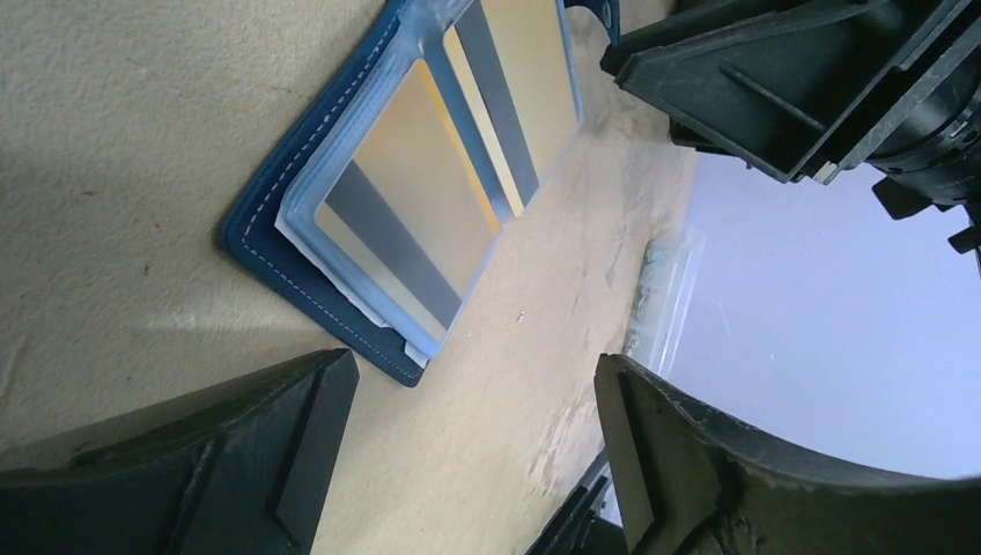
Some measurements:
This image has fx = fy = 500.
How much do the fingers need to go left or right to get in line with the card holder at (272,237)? It's 4.4 cm left.
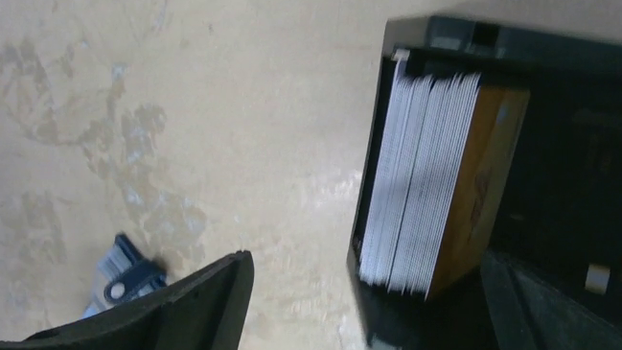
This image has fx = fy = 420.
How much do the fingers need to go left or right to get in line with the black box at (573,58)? It's 5.4 cm right.
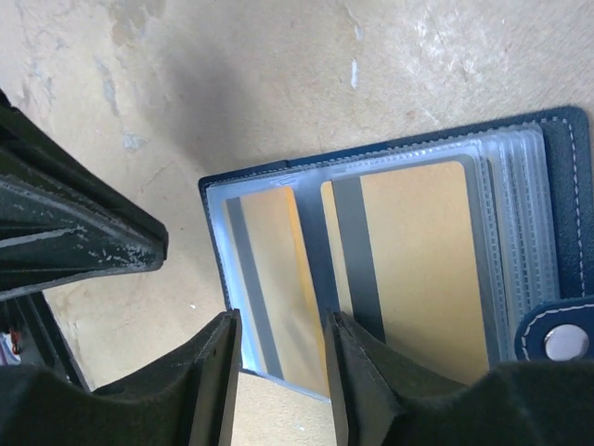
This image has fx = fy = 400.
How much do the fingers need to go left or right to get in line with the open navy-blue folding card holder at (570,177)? It's 7.8 cm right.
